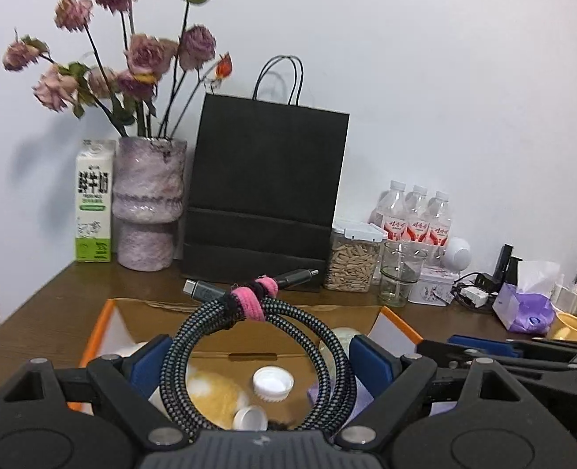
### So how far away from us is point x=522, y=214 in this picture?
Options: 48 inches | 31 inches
31 inches

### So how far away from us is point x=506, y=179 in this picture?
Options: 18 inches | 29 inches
29 inches

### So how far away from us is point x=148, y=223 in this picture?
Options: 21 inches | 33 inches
21 inches

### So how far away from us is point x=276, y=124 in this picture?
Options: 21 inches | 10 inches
21 inches

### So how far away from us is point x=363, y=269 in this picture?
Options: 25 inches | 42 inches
25 inches

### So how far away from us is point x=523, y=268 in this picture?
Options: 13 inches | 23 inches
23 inches

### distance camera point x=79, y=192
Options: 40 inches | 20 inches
20 inches

